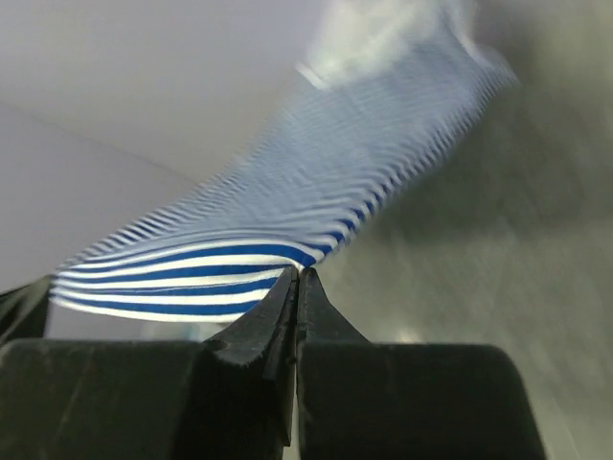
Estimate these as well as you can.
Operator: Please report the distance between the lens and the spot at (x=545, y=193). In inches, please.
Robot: 17.5 inches
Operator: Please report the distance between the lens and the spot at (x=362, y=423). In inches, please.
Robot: 1.2 inches
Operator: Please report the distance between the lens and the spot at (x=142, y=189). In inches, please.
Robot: 37.0 inches
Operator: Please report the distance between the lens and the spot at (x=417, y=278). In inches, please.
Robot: 21.0 inches
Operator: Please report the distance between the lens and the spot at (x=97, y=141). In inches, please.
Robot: 34.9 inches
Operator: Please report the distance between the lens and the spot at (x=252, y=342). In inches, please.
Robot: 3.0 inches
